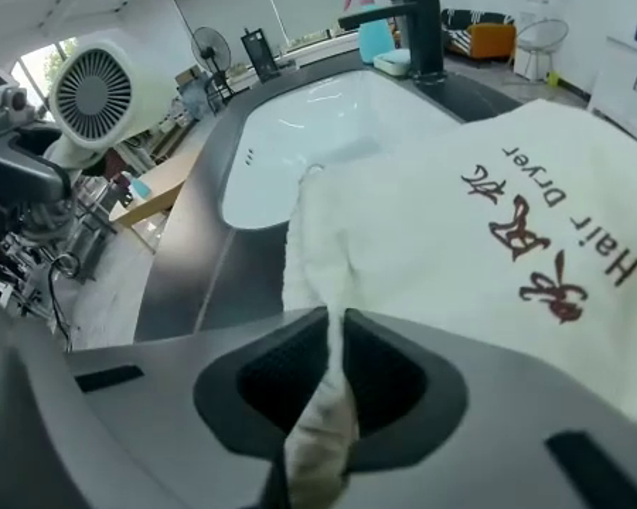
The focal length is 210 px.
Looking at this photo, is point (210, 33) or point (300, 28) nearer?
point (210, 33)

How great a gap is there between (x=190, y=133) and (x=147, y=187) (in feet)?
9.468

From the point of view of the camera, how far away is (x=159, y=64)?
105.17 inches

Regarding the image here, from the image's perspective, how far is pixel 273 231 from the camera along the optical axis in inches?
7.00

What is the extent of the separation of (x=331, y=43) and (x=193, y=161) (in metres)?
3.915

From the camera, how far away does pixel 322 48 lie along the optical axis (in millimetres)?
2884

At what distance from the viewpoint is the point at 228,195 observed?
0.236 m

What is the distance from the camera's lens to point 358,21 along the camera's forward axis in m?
0.177

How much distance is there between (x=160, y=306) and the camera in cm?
17.2

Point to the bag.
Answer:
(518, 233)

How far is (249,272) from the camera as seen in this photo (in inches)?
6.34

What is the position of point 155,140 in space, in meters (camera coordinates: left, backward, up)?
(3.081, -3.076, 1.920)

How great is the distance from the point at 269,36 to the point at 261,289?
4819 mm

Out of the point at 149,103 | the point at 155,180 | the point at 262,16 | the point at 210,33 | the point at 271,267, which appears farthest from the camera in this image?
the point at 149,103

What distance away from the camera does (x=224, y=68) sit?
2.369m

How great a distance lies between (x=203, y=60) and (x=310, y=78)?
11.434 ft

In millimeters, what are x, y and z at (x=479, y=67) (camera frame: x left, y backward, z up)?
(-1866, -1459, 2081)

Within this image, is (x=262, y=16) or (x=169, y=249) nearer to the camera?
(x=169, y=249)
